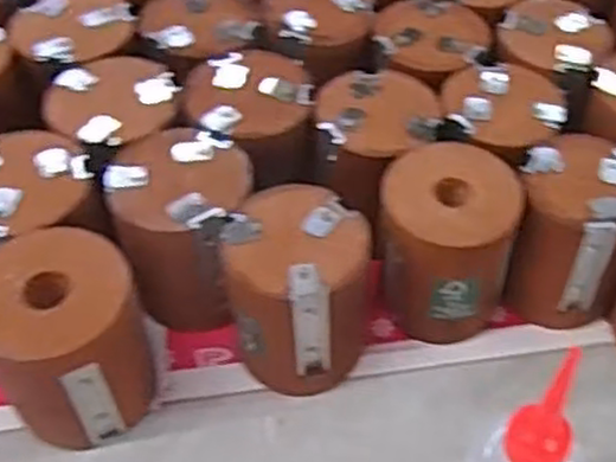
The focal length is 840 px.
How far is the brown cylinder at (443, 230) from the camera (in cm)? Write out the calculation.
Edge pixels: (452, 142), (452, 342)
Physical span ≈ 12.2 cm
Apparent span = 342 − 142 = 200 px
Distance = focal length × physical span / apparent span = 840 × 12.2 / 200 = 51.2 cm
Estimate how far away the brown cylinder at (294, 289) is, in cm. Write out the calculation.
Edge pixels: (294, 184), (294, 395)
Physical span ≈ 12.3 cm
Apparent span = 395 − 184 = 211 px
Distance = focal length × physical span / apparent span = 840 × 12.3 / 211 = 49.0 cm
